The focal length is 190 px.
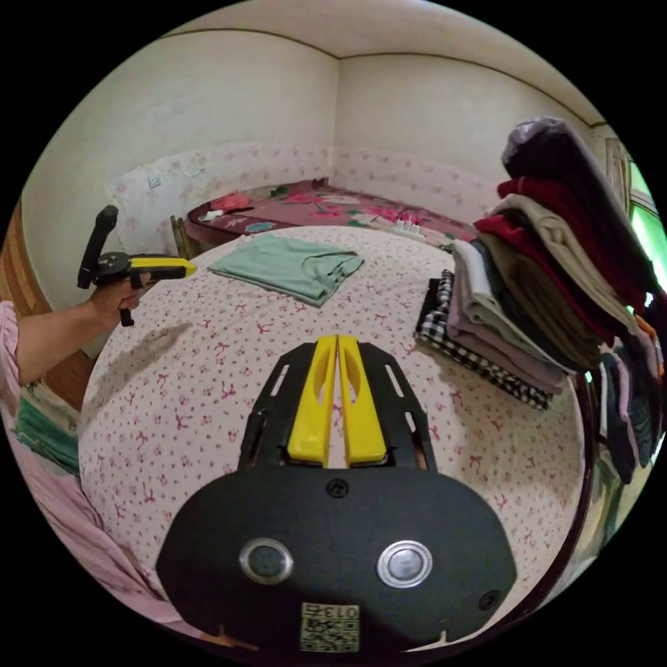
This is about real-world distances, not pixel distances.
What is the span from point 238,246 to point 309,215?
29.66 inches

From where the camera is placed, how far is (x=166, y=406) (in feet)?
0.75

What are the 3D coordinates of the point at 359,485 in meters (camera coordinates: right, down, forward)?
(0.007, 0.040, 0.045)

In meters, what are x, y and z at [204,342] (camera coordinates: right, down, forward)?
(-0.241, 0.007, 0.317)

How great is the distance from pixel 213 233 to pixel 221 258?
2.776ft

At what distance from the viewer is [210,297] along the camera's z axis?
402 millimetres

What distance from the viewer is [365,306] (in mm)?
411

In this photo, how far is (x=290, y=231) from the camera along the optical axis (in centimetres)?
68.0

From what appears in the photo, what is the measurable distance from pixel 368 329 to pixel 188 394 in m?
0.33

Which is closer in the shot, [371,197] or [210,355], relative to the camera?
[210,355]

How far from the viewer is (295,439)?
63 mm

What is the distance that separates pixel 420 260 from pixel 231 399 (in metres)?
0.66

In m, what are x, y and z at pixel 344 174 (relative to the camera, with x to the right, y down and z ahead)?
(0.136, -2.171, 2.029)

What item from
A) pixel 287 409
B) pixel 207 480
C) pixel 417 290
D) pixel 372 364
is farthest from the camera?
pixel 417 290

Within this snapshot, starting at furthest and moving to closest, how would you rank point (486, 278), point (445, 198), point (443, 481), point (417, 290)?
1. point (445, 198)
2. point (417, 290)
3. point (486, 278)
4. point (443, 481)

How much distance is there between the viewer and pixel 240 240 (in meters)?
0.61

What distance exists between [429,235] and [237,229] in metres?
1.18

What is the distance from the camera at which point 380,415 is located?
0.07m

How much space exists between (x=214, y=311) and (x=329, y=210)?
127.9 centimetres

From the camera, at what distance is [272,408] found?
7.4 cm

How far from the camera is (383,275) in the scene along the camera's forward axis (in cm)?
50.2

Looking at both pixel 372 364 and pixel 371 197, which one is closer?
pixel 372 364

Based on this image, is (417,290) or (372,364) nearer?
(372,364)
